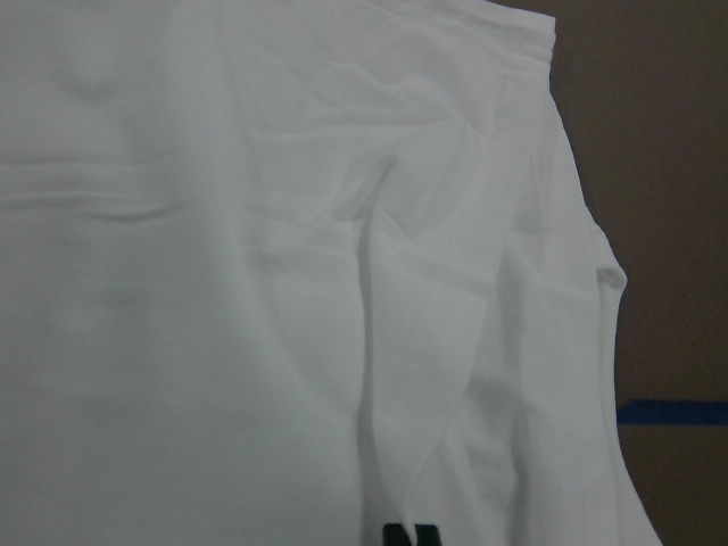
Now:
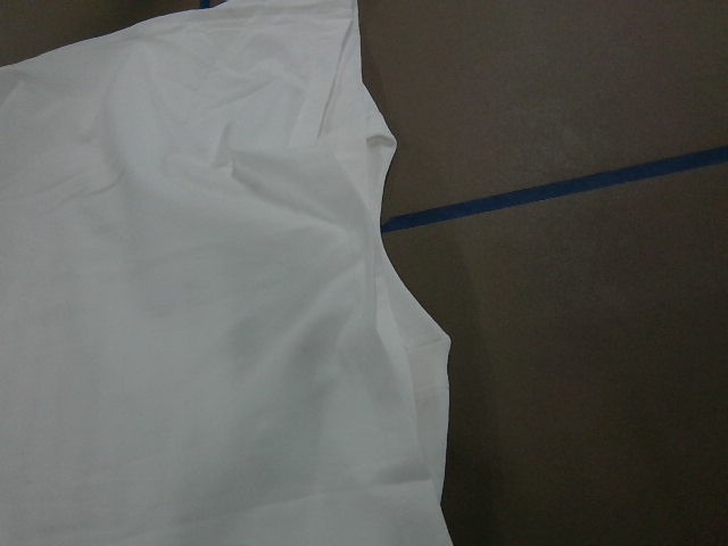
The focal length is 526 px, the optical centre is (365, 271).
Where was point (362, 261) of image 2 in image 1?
[613, 482]
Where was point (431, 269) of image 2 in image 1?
[703, 512]
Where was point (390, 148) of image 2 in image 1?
[617, 290]
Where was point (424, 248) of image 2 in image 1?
[688, 473]
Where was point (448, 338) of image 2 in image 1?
out of view
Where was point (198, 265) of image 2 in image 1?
[314, 416]
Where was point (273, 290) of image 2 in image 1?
[465, 505]
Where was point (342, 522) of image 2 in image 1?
out of view
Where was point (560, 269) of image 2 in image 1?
out of view
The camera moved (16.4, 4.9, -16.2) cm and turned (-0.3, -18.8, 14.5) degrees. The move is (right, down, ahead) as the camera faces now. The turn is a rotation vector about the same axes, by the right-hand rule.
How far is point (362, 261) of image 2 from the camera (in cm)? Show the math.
In image 1: (613, 482)
Lens distortion: small
Corrected for the turn = (613, 482) rotated by (0.3, 18.8, -14.5) degrees = (936, 424)
Disparity in x = 936 - 362 = 574 px
Pixels from centre = 936 - 365 = 571 px
Depth = (focal length * move right - pixels from centre * move ahead) / disparity = (526 * 16.4 - 571 * (-16.2)) / 574 = (8626.4 - (-9250.2)) / 574 = 17876.6 / 574 = 31.1 cm
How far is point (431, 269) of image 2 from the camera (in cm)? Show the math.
In image 1: (703, 512)
Lens distortion: small
Corrected for the turn = (703, 512) rotated by (0.3, 18.8, -14.5) degrees = (1104, 445)
Disparity in x = 1104 - 431 = 673 px
Pixels from centre = 1104 - 365 = 739 px
Depth = (focal length * move right - pixels from centre * move ahead) / disparity = (526 * 16.4 - 739 * (-16.2)) / 673 = (8626.4 - (-11971.8)) / 673 = 20598.2 / 673 = 30.6 cm
